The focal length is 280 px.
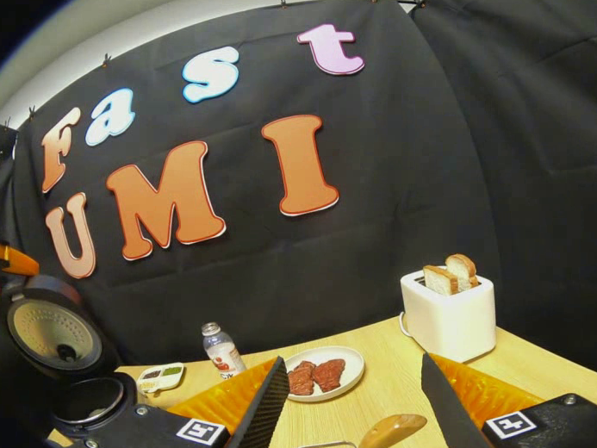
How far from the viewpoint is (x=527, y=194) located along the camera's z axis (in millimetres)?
564

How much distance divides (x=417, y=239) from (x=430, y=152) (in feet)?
0.987

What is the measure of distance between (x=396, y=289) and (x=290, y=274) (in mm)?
315

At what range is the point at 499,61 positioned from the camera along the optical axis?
0.518m

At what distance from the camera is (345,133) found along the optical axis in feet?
2.444

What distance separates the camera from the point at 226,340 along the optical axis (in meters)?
0.511

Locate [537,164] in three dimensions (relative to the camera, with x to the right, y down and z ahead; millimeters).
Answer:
(615, -193, 512)

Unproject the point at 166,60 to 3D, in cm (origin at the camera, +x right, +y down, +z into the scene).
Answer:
(-50.3, -64.7, 72.8)

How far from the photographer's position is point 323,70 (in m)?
0.738

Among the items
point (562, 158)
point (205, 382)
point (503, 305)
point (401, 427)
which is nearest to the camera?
point (401, 427)

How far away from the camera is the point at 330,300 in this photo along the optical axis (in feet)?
2.498

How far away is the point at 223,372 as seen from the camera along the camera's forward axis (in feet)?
1.607

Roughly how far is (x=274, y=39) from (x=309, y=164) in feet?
1.770

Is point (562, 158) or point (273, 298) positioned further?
point (273, 298)

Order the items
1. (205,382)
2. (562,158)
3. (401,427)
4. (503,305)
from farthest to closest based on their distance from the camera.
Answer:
(503,305)
(205,382)
(562,158)
(401,427)

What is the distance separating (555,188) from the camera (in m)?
0.469

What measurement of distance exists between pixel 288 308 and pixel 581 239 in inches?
32.90

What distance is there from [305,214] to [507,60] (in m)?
0.811

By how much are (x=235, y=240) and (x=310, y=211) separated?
0.227 meters

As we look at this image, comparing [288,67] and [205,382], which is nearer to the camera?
[205,382]

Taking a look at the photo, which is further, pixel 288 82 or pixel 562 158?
pixel 288 82

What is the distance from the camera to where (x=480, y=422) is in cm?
5.7

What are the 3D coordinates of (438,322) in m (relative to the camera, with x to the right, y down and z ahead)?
(0.226, 0.186, 0.385)
